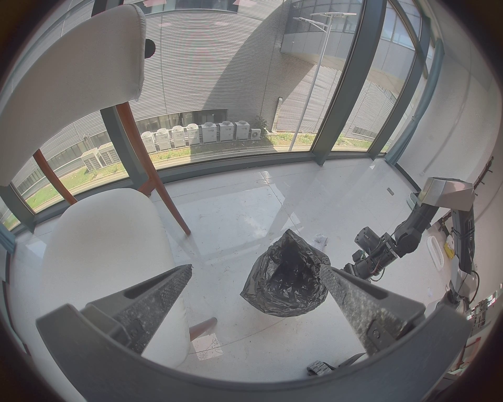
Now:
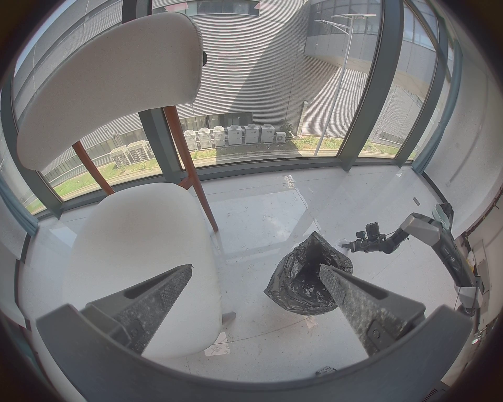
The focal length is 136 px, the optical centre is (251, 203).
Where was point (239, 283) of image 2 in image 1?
[216, 287]
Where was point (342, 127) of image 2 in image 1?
[315, 122]
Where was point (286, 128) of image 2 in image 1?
[261, 125]
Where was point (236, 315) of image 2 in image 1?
[217, 320]
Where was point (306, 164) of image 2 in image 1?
[280, 159]
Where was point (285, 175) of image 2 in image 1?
[259, 172]
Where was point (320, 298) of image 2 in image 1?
[299, 298]
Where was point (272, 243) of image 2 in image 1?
[248, 242]
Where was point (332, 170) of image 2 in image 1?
[306, 165]
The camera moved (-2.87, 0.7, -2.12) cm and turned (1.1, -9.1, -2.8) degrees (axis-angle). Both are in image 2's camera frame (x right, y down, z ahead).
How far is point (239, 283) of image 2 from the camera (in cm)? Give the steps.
In image 1: (216, 287)
Lens distortion: too large to triangulate
Depth by eye: about 54.5 cm
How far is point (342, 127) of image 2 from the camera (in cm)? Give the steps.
In image 1: (315, 122)
Lens distortion: too large to triangulate
Depth by eye: about 93.3 cm
